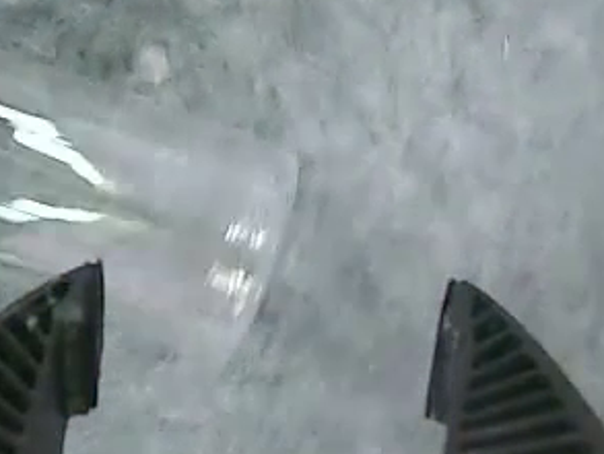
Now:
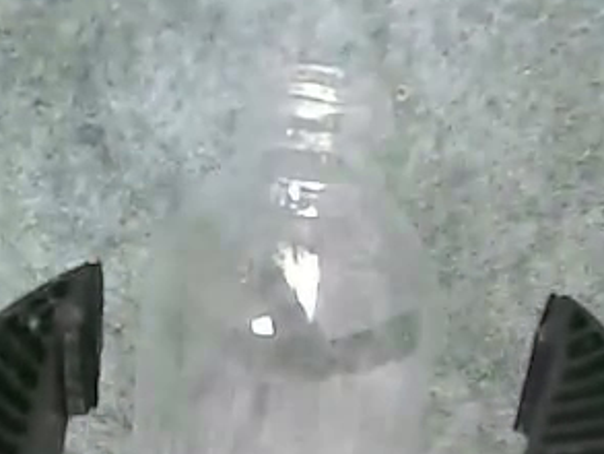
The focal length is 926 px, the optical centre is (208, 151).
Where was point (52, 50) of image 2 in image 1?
[211, 258]
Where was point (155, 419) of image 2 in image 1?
out of view
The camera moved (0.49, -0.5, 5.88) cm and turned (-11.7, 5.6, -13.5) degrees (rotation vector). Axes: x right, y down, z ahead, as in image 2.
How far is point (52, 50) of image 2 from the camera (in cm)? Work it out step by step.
Same point in image 1: (211, 258)
Lens distortion: small
Corrected for the turn = (211, 258) rotated by (11.7, -5.6, 13.5) degrees = (118, 57)
Shift in x = 118 - 52 = 66 px
Pixels from centre = 118 - 208 = -90 px
Depth = (focal length × move right - pixels from centre × move ahead) / shift = (926 × 0.49 - (-90) × 5.88) / 66 = (453.74 - (-529.2)) / 66 = 982.94 / 66 = 14.9 cm
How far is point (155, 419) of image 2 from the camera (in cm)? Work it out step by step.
Same point in image 1: out of view, so can't triangulate
Estimated depth ≈ 17.0 cm
